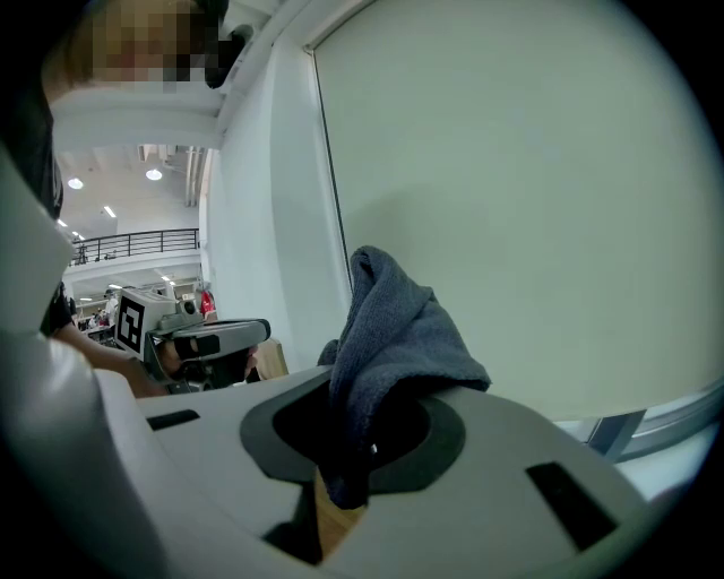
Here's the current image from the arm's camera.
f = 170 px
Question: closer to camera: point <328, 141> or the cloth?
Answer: cloth

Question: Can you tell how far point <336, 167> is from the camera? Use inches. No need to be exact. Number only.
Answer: 21

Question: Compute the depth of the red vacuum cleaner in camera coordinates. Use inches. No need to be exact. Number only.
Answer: No red vacuum cleaner in this image.

